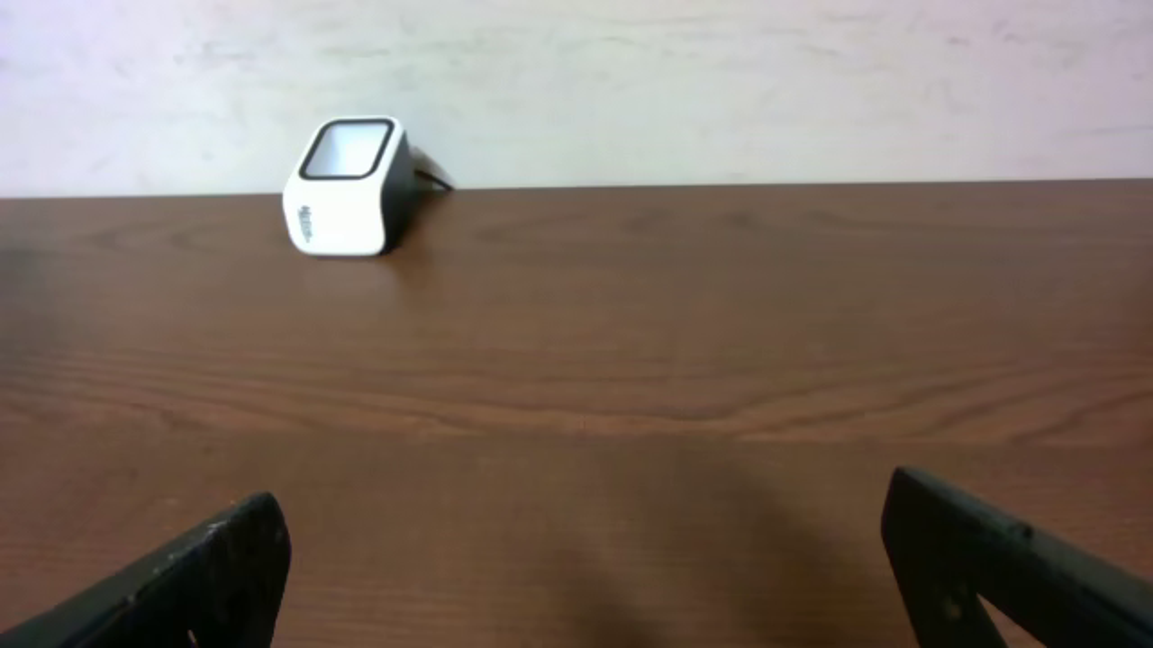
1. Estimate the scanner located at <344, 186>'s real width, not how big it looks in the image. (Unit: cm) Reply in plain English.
The physical width of the scanner located at <344, 186> comes out to 11.5 centimeters.
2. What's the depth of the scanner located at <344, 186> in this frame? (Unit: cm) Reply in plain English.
From the lens, the scanner located at <344, 186> is about 47.8 centimeters away.
